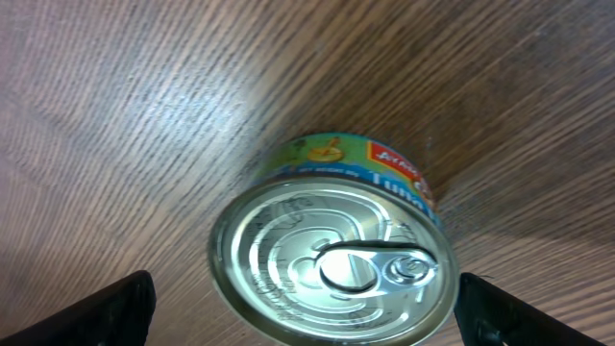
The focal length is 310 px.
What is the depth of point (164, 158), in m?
0.127
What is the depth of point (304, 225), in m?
0.090
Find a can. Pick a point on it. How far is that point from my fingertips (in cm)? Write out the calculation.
Where the fingertips would meet: at (304, 286), depth ≈ 9.5 cm
Can: at (333, 263), depth ≈ 9.3 cm
Ahead = object depth − fingertip depth = 9.3 − 9.5 = -0.2 cm
Right of the fingertips ≈ 0.9 cm
Down from the fingertips ≈ -0.7 cm
Straight-line distance = √(ahead² + right² + down²) = √((-0.2)² + 0.9² + (-0.7)²) = 1.2 cm
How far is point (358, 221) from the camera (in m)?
0.086
